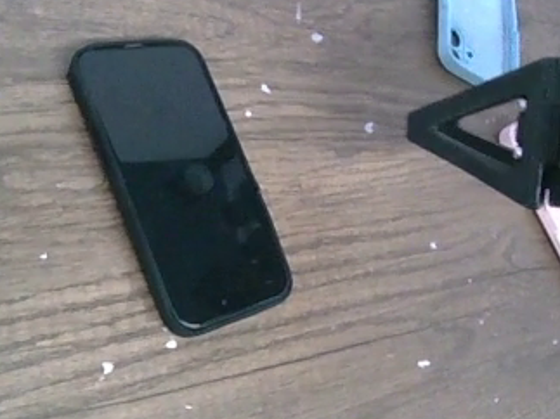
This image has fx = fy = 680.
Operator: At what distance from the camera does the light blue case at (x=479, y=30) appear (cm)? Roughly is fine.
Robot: About 52 cm.
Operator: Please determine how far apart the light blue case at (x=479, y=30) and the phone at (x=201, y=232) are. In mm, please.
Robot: Roughly 316 mm in a straight line.
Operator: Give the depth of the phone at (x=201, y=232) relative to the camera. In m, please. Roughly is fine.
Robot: That's 0.34 m.
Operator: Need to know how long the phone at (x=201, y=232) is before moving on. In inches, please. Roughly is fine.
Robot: Probably 6 in.
